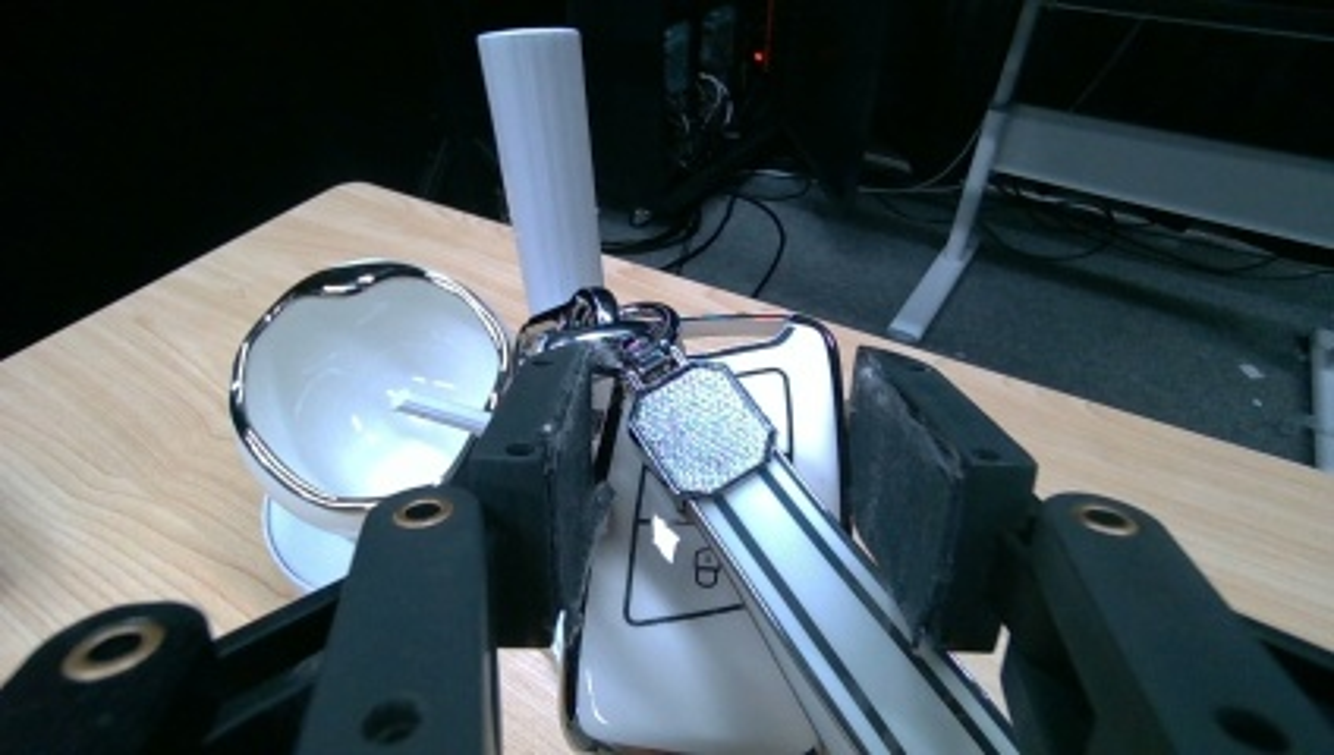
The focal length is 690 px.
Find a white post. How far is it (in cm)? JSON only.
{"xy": [542, 158], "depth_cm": 14.4}
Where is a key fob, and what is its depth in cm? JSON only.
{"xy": [703, 432], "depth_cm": 9.8}
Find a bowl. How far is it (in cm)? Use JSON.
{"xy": [353, 379], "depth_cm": 35.6}
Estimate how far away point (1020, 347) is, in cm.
143.9
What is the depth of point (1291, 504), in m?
0.357
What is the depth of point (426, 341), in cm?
35.7
